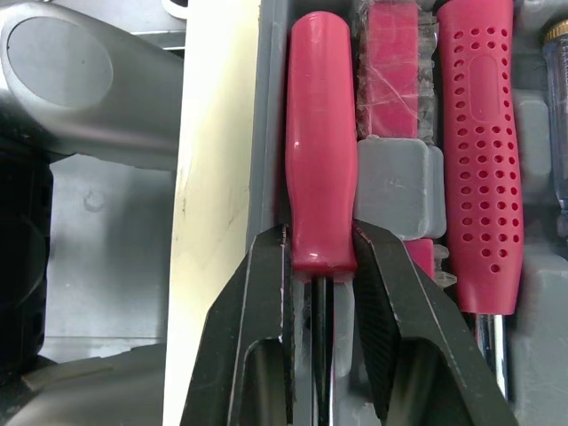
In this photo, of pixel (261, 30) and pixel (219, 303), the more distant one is pixel (261, 30).
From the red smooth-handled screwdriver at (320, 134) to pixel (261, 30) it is four centimetres.
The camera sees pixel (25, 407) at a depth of nineteen centimetres.
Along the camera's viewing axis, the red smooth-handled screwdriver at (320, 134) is ten centimetres out.
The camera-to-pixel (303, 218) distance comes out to nine centimetres.
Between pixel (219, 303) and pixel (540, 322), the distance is ten centimetres.
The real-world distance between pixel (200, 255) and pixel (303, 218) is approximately five centimetres.
